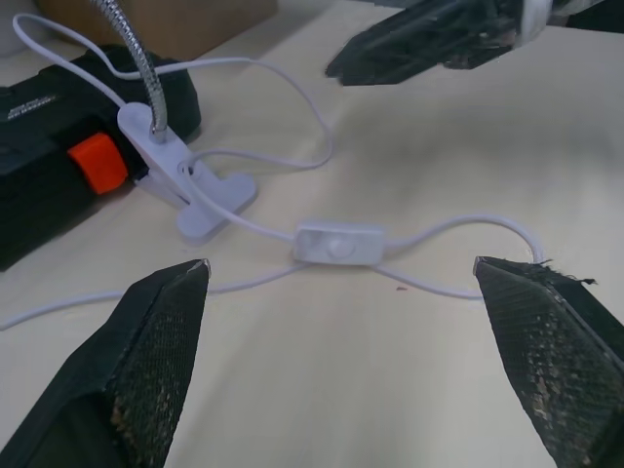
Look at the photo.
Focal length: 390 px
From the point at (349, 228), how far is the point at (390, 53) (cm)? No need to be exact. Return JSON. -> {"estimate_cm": 11}
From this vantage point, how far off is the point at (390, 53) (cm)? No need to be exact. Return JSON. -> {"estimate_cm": 19}
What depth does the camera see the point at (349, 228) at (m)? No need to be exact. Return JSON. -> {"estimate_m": 0.26}
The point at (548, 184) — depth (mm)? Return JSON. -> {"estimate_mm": 308}
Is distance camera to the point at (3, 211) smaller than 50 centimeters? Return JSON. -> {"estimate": true}
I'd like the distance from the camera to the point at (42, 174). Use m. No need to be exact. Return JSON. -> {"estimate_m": 0.26}
